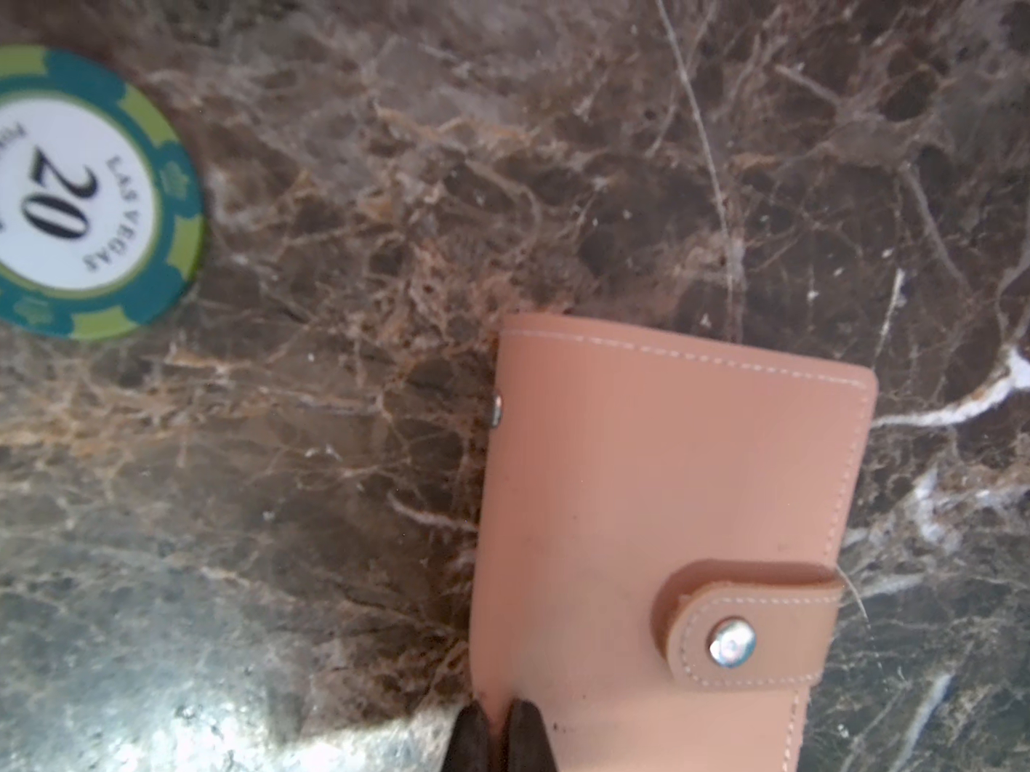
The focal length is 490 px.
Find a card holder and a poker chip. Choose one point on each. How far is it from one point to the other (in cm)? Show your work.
Card holder: at (669, 529), depth ≈ 9.0 cm
Poker chip: at (54, 192), depth ≈ 7.6 cm
Gap across the image ≈ 11.3 cm
Depth gap = 9.0 − 7.6 = 1.4 cm
Total distance = √(gap across the image² + depth gap²) = √(11.3² + 1.4²) = 11.4 cm
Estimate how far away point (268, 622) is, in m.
0.096
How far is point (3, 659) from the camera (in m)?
0.086
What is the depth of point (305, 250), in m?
0.087
